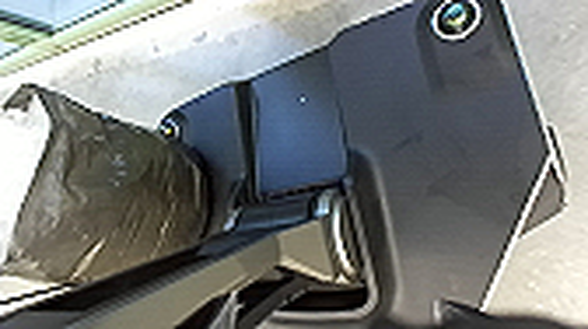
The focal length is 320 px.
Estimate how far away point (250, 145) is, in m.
0.59
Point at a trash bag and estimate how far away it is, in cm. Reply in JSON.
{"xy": [113, 208], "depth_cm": 42.0}
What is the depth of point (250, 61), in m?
0.86
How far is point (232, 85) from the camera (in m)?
0.60
